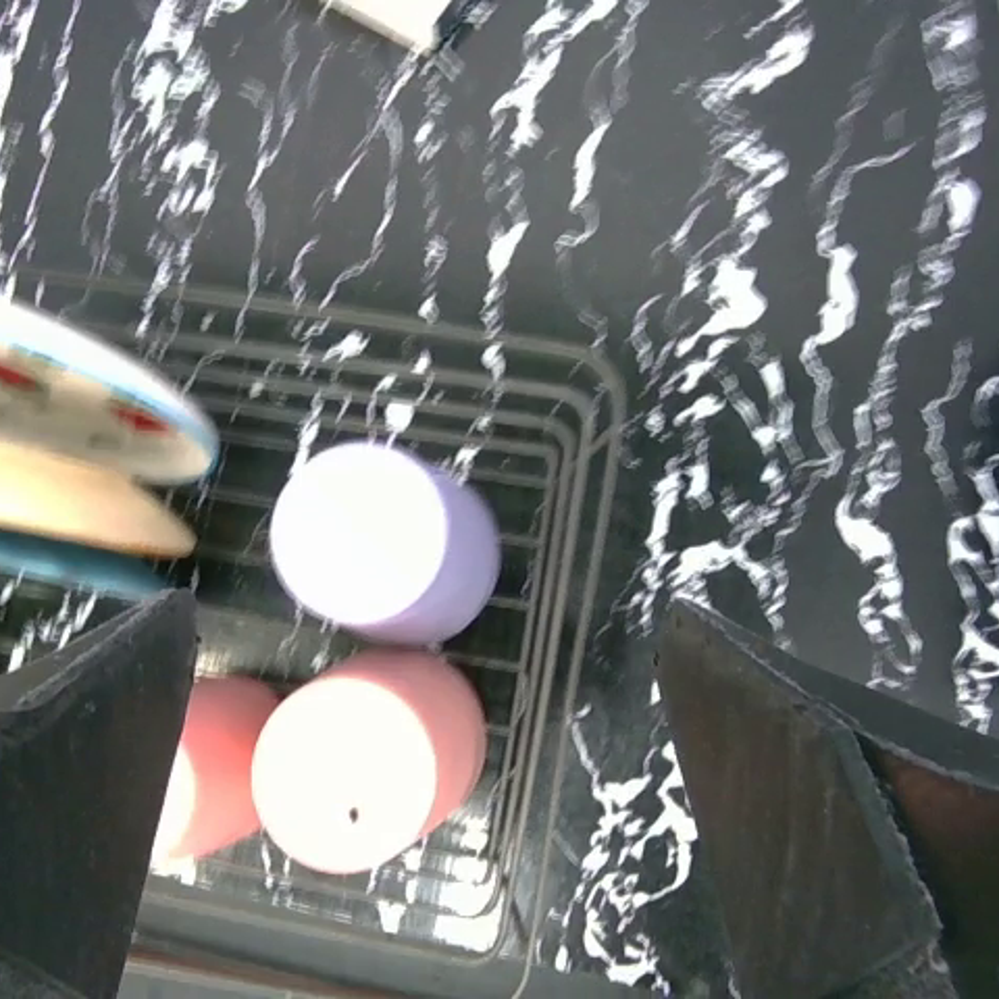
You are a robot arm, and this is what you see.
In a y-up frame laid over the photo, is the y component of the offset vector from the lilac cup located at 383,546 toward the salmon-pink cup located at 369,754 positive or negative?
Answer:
Negative
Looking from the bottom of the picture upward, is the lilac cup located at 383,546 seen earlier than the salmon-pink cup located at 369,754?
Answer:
No
